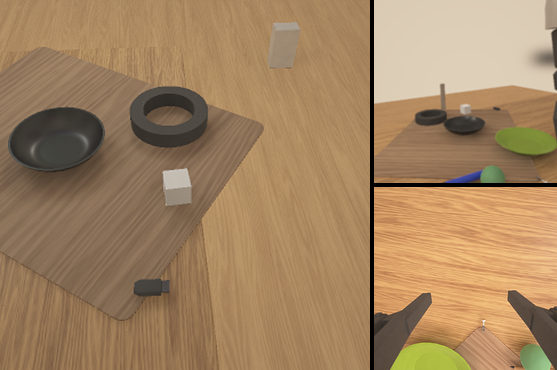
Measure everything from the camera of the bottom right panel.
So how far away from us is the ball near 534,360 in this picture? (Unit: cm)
The camera is 15.1 cm from the ball near 534,360.
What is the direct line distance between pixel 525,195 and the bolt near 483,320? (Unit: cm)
approx 18.9 cm
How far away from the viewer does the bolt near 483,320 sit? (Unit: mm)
It's about 185 mm away.
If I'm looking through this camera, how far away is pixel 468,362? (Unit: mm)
Depth: 205 mm.
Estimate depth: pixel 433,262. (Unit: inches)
Around 7.7 in.
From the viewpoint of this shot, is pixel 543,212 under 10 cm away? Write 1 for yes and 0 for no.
0
